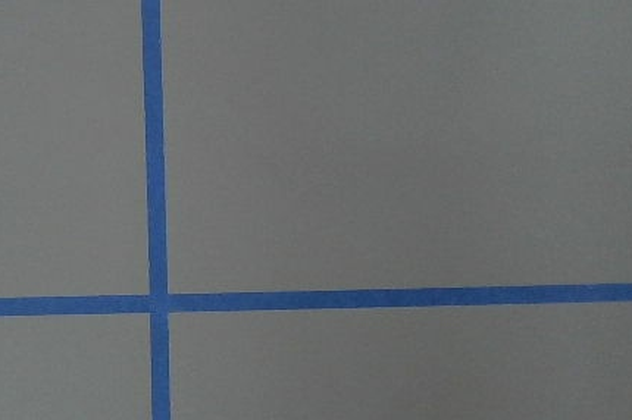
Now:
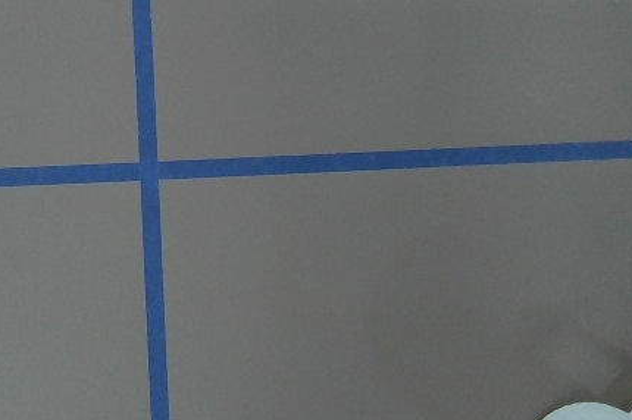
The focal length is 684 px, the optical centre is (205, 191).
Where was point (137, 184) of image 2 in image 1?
[146, 316]
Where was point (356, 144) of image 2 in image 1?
[366, 281]
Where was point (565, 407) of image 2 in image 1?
out of view
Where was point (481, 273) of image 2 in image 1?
[488, 412]
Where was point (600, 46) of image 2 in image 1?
[616, 187]
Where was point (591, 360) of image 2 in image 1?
out of view
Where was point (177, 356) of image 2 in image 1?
out of view
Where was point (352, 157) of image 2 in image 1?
[361, 294]
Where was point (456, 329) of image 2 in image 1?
out of view
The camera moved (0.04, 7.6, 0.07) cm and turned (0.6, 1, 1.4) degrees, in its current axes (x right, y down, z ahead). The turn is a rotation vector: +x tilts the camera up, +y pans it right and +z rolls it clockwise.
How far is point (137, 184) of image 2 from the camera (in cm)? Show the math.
Same point in image 1: (146, 316)
Lens distortion: small
Corrected for the turn = (146, 316) rotated by (-0.6, -1, -1.4) degrees = (137, 325)
Parallax in y = 325 - 184 = 141 px
Pixels from centre = 325 - 191 = 134 px
Depth = (focal length · move down - pixels from centre · move ahead) / parallax = (684 · 7.6 - 134 · 0.07) / 141 = (5198.4 - 9.38) / 141 = 5189.02 / 141 = 36.8 cm
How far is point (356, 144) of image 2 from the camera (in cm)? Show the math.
Same point in image 1: (366, 281)
Lens distortion: small
Corrected for the turn = (366, 281) rotated by (-0.6, -1, -1.4) degrees = (356, 284)
Parallax in y = 284 - 144 = 140 px
Pixels from centre = 284 - 191 = 93 px
Depth = (focal length · move down - pixels from centre · move ahead) / parallax = (684 · 7.6 - 93 · 0.07) / 140 = (5198.4 - 6.51) / 140 = 5191.89 / 140 = 37.1 cm
